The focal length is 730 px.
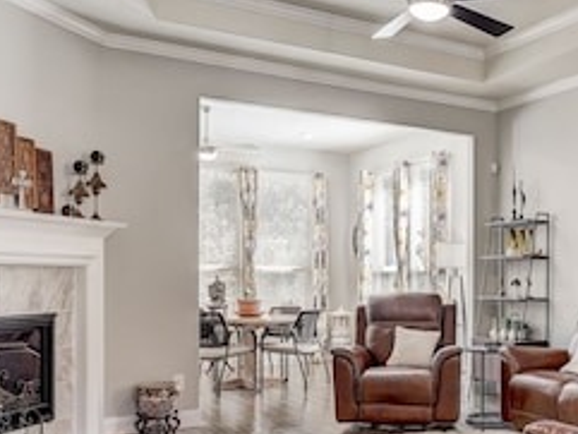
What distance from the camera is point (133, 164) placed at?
20.0 feet

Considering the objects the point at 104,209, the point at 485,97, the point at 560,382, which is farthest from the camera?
the point at 485,97

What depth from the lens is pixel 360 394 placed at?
5.63m

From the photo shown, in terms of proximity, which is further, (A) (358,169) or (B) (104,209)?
(A) (358,169)

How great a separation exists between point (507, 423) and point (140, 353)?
2.92 m

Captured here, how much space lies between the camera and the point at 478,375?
7151mm

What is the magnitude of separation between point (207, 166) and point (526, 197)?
489 centimetres

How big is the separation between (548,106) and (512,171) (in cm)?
78

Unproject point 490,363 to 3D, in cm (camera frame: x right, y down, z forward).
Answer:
(200, 146, 701)

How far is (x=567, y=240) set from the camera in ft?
21.0

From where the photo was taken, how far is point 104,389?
583 centimetres

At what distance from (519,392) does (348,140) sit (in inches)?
208

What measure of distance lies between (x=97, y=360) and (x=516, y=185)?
4.13 metres

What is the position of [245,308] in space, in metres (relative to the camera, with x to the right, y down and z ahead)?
(-0.44, 1.06, 8.72)

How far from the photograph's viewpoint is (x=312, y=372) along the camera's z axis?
9.33 m

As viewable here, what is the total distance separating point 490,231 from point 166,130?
3.28 m

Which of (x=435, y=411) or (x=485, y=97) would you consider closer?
(x=435, y=411)

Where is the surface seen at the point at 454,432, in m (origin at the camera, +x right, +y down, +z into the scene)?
(1.26, 1.66, 5.40)

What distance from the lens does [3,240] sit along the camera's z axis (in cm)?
517

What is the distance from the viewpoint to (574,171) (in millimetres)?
6358

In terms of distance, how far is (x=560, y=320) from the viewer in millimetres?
6445

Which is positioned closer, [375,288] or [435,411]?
[435,411]

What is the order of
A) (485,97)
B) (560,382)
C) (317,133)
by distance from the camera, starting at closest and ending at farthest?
(560,382), (485,97), (317,133)
